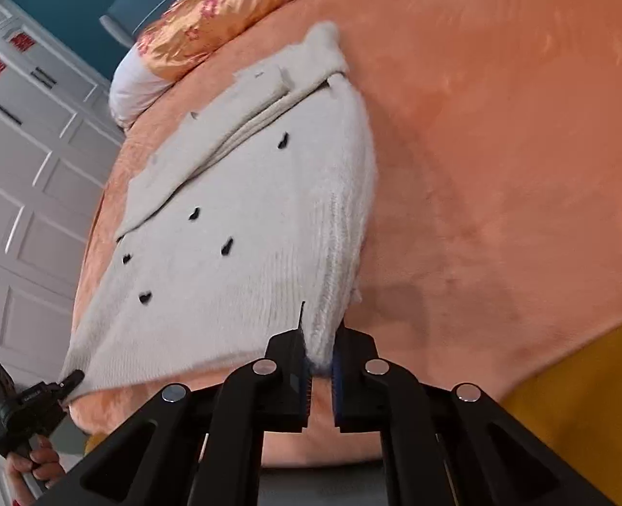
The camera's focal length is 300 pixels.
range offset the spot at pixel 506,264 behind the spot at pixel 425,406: 9.4 cm
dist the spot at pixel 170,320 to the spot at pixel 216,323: 8.0 cm
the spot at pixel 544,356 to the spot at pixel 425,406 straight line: 12.4 cm
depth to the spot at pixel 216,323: 24.5 cm
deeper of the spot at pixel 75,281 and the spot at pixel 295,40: The spot at pixel 75,281
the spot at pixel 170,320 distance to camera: 28.6 cm
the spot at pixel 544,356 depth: 12.5 cm
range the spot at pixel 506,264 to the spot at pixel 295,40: 53.9 cm
